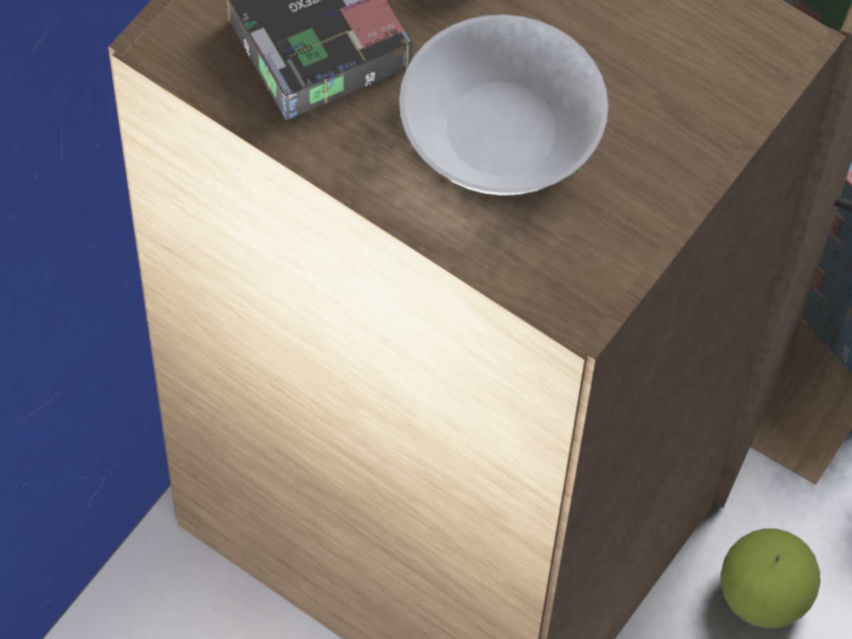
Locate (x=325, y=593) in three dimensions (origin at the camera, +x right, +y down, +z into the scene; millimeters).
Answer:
(-76, 208, 2149)

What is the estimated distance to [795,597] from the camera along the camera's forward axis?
7.122 ft

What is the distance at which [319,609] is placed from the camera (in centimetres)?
218.7

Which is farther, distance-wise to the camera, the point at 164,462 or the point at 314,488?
the point at 164,462

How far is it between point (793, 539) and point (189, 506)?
1.531 ft

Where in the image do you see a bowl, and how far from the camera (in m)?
[503, 104], 1.618 m

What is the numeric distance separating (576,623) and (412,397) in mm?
331

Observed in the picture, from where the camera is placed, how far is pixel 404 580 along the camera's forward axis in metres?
2.013

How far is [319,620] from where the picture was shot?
2209 mm

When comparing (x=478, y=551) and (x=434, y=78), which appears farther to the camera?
(x=478, y=551)

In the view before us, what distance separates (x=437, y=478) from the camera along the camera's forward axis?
182.0 cm

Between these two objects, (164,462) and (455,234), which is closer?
(455,234)

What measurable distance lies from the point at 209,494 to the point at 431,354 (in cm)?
50.7

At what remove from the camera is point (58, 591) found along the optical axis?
2882 mm

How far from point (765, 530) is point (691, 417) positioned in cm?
28.9

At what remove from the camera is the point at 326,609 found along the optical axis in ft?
7.139

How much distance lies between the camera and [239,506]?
2.116 metres

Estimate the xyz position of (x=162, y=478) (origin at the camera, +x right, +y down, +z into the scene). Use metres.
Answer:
(-0.273, 0.165, 2.942)
